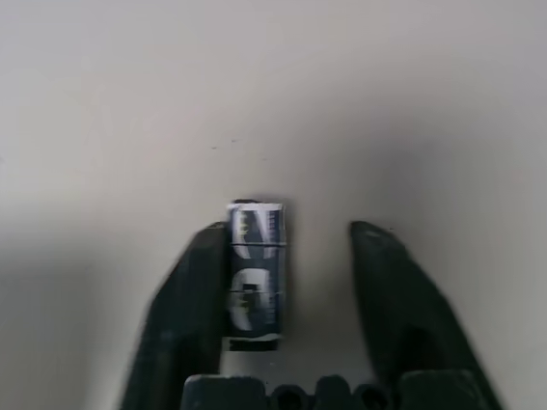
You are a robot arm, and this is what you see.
- depth to pixel (335,89) (meters): 0.14
- pixel (441,128) camera range (meters): 0.13
- measured depth of pixel (331,233) (meters): 0.13
- closer one (pixel (414,173), pixel (117,2)): pixel (414,173)
- estimated 3D distance, pixel (331,233) to pixel (534,303) (meters): 0.06
- pixel (130,243) distance from viewpoint (meters): 0.13
